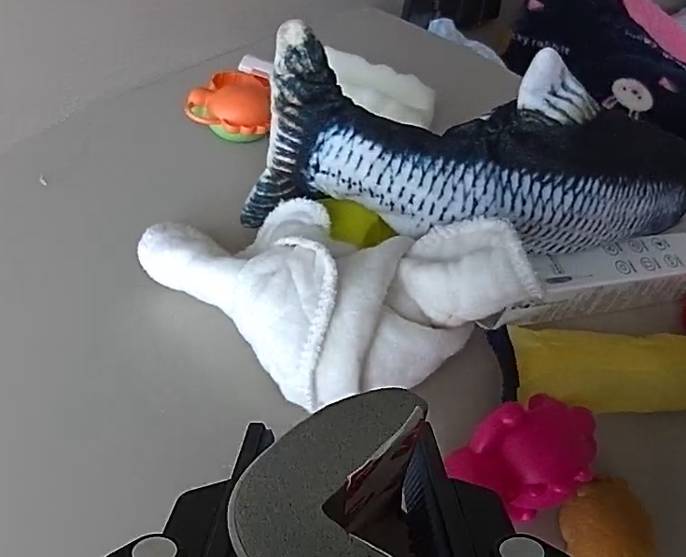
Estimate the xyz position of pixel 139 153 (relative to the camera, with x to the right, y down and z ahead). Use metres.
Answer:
(-0.114, -0.072, 0.307)

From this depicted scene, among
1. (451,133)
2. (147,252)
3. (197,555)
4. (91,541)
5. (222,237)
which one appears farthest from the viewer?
(222,237)

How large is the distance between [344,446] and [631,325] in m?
0.218

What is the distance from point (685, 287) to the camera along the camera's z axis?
260mm

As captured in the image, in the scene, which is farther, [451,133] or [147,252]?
[147,252]

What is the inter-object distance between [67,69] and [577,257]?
0.991 ft

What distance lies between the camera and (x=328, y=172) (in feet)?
0.704

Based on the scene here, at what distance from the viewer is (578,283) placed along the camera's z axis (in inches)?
9.25

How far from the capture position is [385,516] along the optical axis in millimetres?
99

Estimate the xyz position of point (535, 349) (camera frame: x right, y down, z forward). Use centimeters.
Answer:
(7.7, 2.8, 22.2)

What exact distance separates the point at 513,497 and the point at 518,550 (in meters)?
0.102

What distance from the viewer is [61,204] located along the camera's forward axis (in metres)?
0.275

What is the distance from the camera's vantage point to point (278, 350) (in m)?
0.187

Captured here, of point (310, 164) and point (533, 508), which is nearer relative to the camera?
point (533, 508)

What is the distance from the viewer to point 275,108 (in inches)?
8.56

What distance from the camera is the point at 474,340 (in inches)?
9.54

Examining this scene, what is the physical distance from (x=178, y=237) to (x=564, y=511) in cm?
18.1
